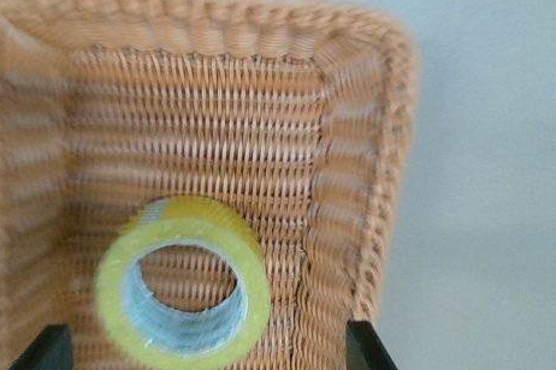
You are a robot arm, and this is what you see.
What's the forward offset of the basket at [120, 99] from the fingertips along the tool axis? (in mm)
151 mm
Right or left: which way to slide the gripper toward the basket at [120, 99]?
Left
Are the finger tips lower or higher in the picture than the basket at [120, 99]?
Lower
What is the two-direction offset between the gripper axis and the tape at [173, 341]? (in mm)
32 mm left, 78 mm down
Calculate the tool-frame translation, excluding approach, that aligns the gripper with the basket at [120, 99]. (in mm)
66 mm left, 83 mm up
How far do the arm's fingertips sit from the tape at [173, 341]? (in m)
0.161 m
